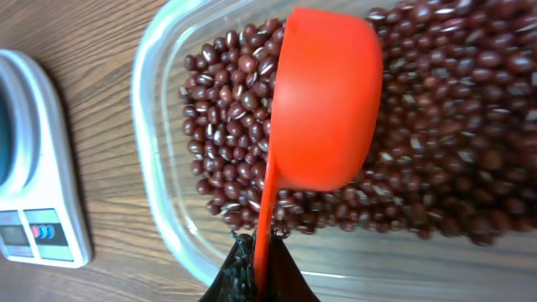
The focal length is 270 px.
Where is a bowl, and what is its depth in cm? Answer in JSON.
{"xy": [361, 265], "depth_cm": 15.2}
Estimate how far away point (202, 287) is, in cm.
20.7
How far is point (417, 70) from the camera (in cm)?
10.6
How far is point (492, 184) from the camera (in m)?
0.091
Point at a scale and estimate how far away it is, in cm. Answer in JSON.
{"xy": [44, 233], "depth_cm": 26.8}
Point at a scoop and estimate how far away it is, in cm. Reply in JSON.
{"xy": [334, 154], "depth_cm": 8.5}
